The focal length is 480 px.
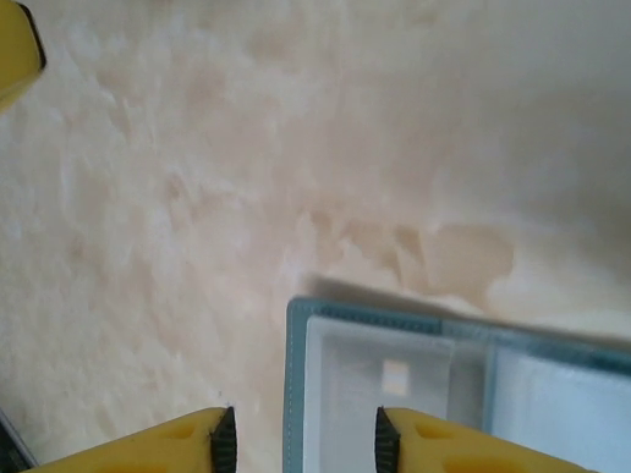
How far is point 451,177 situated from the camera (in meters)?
0.150

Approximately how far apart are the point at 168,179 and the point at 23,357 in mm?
251

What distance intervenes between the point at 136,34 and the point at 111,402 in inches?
8.57

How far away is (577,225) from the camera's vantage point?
0.422ft

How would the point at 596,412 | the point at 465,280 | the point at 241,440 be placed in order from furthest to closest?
the point at 241,440, the point at 465,280, the point at 596,412

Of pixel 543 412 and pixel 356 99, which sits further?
pixel 356 99

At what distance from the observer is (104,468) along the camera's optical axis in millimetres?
67

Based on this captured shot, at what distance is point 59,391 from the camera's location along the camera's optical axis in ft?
1.127

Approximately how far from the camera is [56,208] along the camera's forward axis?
1.075 feet

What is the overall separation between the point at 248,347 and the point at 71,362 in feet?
0.611

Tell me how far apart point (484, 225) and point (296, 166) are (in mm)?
77

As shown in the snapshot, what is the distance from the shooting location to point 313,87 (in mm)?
182

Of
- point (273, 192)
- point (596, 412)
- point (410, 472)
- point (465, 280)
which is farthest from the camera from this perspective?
point (273, 192)

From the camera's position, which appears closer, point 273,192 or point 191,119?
point 273,192

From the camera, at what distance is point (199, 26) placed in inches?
8.72

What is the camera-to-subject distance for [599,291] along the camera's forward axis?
0.126m

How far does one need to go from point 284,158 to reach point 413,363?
9.3cm

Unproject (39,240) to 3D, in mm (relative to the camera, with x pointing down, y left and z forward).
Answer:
(3, 205, 350)

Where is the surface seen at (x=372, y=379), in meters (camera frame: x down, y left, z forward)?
(0.051, -0.020, 0.169)

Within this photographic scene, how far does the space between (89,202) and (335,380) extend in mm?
203

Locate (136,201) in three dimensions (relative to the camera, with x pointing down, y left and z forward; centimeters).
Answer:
(-2.0, 9.9, 26.3)

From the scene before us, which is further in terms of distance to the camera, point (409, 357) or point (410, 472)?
point (409, 357)

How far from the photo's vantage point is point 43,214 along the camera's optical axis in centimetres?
34.3
